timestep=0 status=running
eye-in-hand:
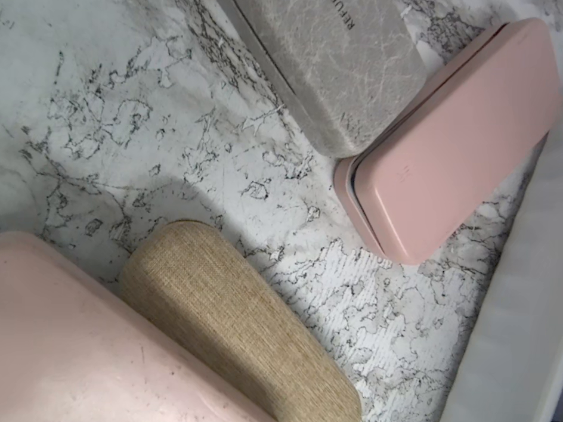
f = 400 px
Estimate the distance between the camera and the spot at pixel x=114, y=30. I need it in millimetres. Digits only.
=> 180
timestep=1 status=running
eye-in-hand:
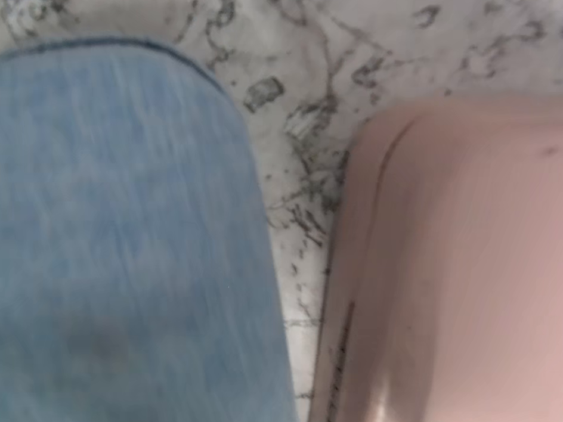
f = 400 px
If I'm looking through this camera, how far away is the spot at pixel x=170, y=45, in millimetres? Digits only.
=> 78
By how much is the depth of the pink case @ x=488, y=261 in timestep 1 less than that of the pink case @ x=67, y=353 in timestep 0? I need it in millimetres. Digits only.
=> 31
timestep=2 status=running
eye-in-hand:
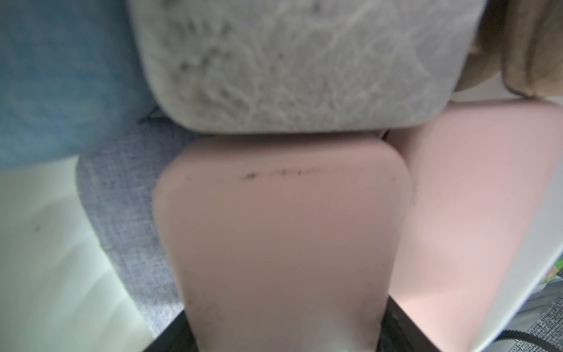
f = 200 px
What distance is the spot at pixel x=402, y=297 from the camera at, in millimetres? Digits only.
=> 101
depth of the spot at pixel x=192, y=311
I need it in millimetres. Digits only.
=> 61
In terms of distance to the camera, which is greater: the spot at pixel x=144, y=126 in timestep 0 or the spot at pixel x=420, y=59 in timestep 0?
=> spot at pixel x=420, y=59 in timestep 0
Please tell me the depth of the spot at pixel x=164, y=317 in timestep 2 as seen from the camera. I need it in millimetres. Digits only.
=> 116
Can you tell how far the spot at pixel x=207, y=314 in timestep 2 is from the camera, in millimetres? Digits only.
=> 61
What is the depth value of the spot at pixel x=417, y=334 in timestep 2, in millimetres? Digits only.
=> 63
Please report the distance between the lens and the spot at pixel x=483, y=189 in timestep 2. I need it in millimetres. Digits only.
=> 74
